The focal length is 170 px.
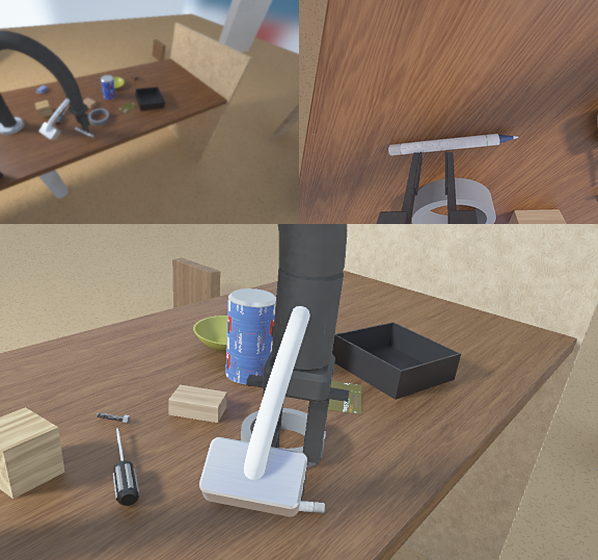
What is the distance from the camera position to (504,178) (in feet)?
0.637

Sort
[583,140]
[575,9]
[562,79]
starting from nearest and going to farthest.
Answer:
[575,9], [562,79], [583,140]

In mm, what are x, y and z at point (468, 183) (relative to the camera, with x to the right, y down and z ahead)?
(22, 78, 189)

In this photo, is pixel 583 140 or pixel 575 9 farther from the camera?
pixel 583 140

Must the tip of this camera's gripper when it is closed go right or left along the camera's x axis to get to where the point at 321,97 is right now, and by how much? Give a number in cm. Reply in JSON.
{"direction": "left", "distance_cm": 8.2}

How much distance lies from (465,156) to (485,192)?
0.056 m

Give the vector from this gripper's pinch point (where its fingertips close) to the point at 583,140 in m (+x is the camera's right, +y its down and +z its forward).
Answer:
(0.142, -0.011, 0.012)

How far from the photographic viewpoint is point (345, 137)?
15.3 centimetres

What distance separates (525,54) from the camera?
116mm

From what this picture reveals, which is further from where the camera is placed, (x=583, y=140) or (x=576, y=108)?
(x=583, y=140)

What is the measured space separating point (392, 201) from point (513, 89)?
19.5 cm

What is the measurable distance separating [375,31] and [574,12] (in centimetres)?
12.0

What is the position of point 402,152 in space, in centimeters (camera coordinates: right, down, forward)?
(-4.1, 3.6, 15.1)

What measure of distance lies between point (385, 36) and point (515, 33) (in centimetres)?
8.2

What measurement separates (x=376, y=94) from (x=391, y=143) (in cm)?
5.1

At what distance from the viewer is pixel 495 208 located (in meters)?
0.231

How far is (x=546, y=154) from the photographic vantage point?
0.567 feet

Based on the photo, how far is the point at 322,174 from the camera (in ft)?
0.593

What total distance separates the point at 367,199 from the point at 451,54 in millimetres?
202

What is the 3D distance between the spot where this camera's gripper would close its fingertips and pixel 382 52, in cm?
9.2

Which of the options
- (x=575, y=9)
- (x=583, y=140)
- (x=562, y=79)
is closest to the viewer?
(x=575, y=9)

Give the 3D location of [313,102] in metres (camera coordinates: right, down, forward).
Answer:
(-0.104, -0.007, 0.132)

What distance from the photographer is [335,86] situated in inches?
4.90

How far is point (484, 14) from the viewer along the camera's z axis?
102 mm

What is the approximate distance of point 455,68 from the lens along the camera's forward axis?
0.392ft
